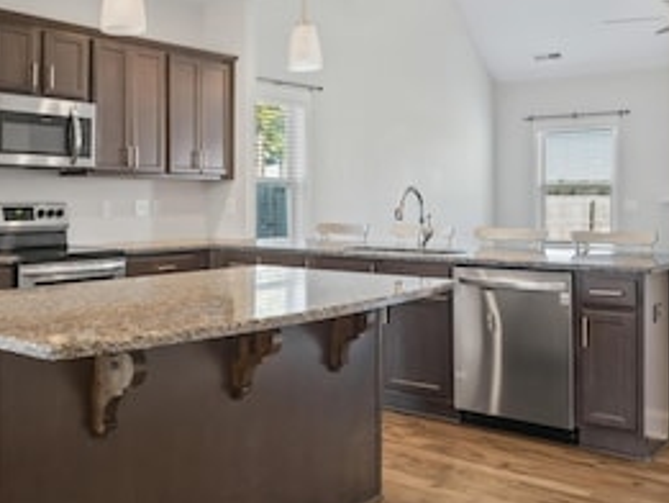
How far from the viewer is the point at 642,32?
8.68m

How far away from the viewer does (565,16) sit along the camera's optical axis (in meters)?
8.70

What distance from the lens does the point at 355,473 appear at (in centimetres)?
327

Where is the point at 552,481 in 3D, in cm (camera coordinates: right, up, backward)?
(91, -98, -379)

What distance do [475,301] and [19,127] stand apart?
2.70 meters

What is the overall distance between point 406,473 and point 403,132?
4954mm

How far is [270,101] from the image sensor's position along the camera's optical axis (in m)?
6.76

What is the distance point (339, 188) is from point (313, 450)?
4.59 metres

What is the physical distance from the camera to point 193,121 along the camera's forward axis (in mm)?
5752

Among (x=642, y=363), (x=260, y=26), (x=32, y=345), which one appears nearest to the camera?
(x=32, y=345)

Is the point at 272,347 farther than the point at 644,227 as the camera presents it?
No

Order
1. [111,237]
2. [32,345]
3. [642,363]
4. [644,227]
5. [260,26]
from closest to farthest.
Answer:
[32,345], [642,363], [111,237], [260,26], [644,227]

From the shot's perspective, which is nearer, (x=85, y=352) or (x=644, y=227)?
(x=85, y=352)

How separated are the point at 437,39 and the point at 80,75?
15.8 ft

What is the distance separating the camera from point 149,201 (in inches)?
229

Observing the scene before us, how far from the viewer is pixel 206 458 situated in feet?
8.32

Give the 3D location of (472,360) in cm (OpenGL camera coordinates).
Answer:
(70, -56, -452)

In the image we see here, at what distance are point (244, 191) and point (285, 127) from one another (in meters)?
1.05

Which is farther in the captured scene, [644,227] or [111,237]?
[644,227]

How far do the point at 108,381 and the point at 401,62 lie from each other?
6540 millimetres

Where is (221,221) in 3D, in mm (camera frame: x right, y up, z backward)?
(-886, 232, -6244)

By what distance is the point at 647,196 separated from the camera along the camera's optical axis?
9542 mm

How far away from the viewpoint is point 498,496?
3.55 metres
